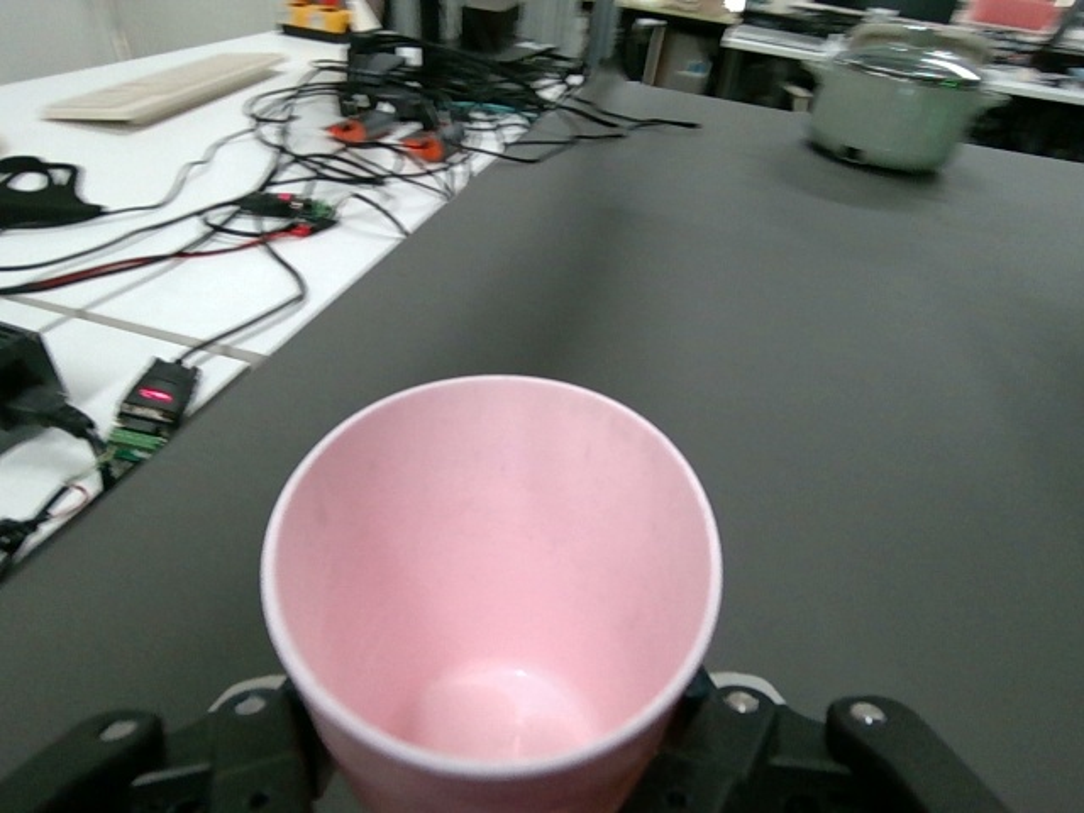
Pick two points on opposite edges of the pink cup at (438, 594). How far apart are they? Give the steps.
Real size ≈ 6.8 cm
Opposite edges: (261, 594), (720, 594)
Size in the image = 720 - 261 = 459 px
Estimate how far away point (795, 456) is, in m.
0.448
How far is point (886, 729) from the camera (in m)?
0.103
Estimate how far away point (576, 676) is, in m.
0.170
